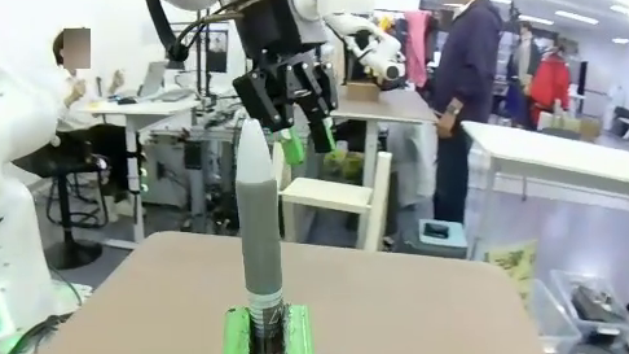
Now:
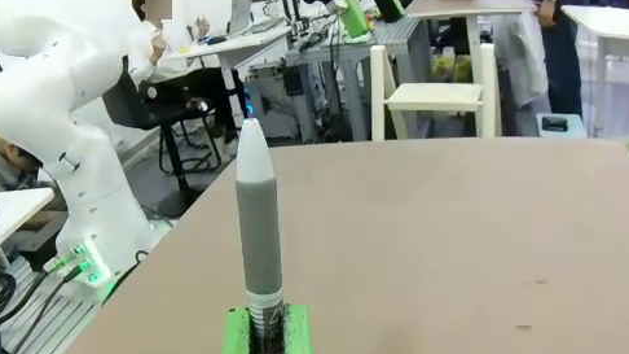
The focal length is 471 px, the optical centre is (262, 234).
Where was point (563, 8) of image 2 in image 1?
[463, 123]
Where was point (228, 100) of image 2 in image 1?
[126, 161]
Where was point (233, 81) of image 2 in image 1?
[135, 144]
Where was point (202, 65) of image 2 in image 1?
[105, 121]
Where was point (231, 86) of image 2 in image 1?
[132, 148]
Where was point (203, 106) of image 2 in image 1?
[102, 164]
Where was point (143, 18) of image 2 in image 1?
[60, 63]
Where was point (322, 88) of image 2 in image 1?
[216, 164]
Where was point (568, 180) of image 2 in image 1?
[449, 298]
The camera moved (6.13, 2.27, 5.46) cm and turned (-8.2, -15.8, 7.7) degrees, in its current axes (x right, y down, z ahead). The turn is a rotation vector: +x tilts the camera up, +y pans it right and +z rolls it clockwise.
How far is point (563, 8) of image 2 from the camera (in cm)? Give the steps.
Same point in image 1: (463, 123)
Lens distortion: too large to triangulate
Depth ≈ 148.8 cm
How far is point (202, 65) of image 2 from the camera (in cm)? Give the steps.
Same point in image 1: (105, 121)
Lens distortion: too large to triangulate
Depth ≈ 238.8 cm
